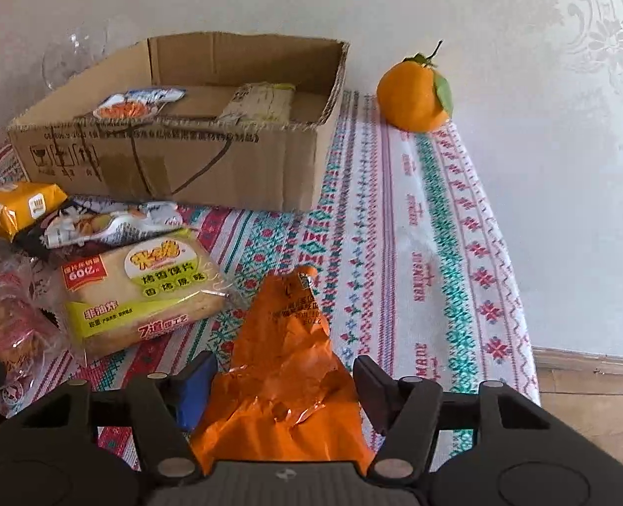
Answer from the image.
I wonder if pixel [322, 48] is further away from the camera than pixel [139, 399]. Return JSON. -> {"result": true}
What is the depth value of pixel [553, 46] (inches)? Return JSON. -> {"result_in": 13.7}
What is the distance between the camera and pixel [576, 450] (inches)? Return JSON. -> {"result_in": 2.0}
